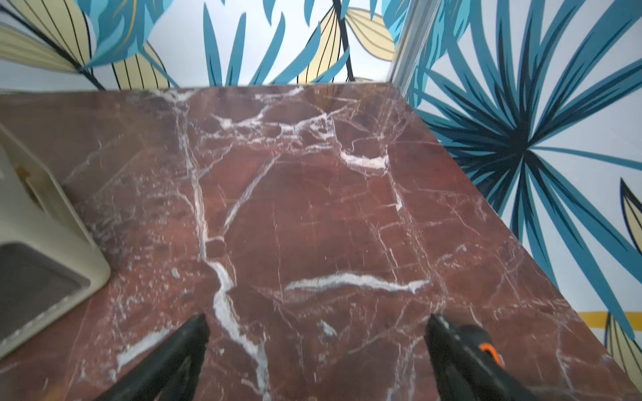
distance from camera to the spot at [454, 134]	37.0 centimeters
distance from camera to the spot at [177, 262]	19.8 centimeters
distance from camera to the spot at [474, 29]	31.6 centimeters
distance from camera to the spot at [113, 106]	31.7 centimeters
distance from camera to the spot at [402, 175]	29.0 centimeters
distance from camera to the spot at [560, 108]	23.6 centimeters
